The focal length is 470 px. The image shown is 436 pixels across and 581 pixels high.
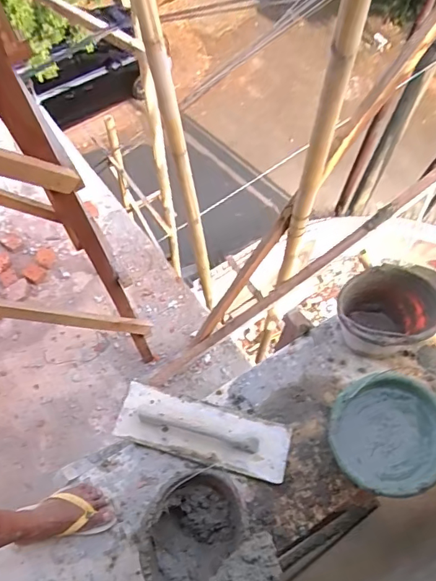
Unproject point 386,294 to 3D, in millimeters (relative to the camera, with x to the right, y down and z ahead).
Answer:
(437, 24, 1257)

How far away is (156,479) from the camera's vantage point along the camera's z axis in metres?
1.055

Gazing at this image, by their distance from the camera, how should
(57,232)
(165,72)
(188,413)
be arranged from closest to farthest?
(188,413) → (165,72) → (57,232)

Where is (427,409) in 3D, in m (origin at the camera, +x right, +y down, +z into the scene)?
(0.456, 0.270, 1.025)

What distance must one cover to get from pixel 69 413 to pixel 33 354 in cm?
38.7

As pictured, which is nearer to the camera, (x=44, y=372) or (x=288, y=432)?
(x=288, y=432)

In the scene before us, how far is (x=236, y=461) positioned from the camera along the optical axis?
1074 millimetres

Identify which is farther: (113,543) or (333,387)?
(333,387)

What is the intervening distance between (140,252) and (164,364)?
27.58 inches

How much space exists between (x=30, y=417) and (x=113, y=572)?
1430mm

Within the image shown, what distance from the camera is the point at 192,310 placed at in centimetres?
251.1

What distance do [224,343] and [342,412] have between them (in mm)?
1418

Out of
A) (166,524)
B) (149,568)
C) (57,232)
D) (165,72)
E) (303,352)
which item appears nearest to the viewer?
(149,568)

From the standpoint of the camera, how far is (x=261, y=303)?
2137 millimetres

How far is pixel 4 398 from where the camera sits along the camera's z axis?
7.349ft

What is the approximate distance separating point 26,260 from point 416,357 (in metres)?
2.101

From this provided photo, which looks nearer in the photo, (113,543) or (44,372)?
(113,543)

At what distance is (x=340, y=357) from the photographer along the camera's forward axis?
1.235 m

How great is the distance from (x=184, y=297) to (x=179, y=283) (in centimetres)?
8.8

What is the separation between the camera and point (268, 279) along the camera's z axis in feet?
9.216

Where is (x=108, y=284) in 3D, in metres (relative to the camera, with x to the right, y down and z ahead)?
(-0.426, -0.010, 1.778)

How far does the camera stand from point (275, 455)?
3.568ft

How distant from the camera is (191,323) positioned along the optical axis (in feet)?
8.157
